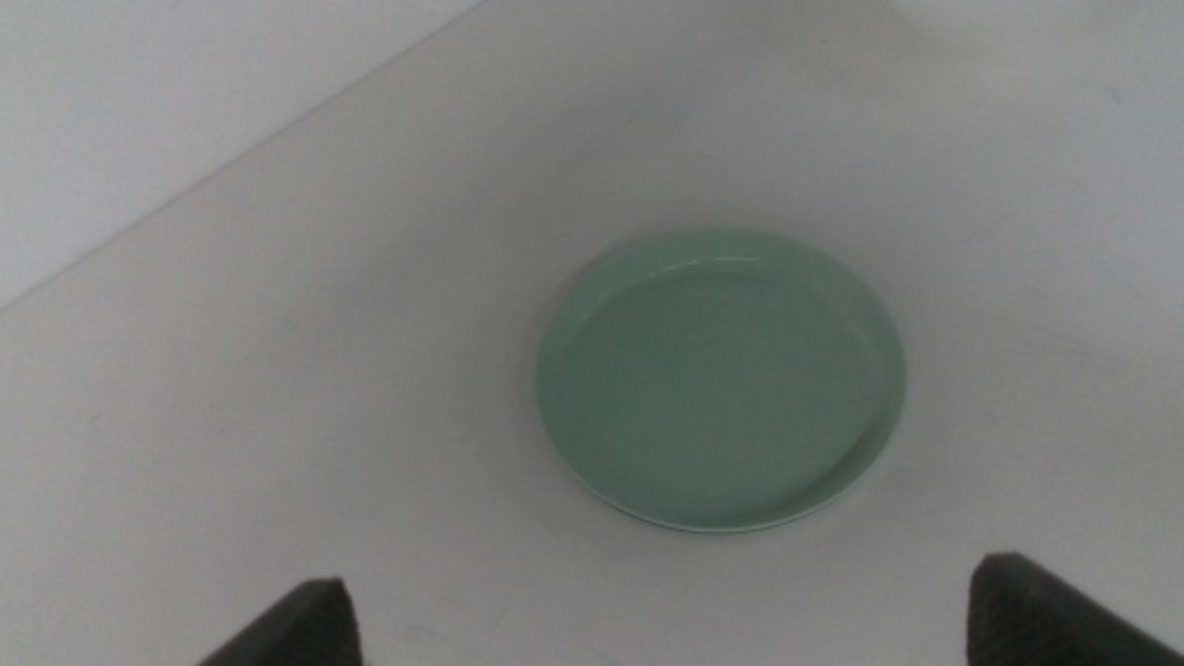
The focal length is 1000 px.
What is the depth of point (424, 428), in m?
0.533
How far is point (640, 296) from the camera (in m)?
0.570
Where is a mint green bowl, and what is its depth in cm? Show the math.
Location: (719, 364)
Edges: (536, 380), (905, 380)
Size in pixels = 905 - 536 = 369 px
Physical size ≈ 19.1 cm
Depth = focal length · physical size / size in pixels = 1000 · 19.1 / 369 = 51.8 cm
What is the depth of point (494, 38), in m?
0.744
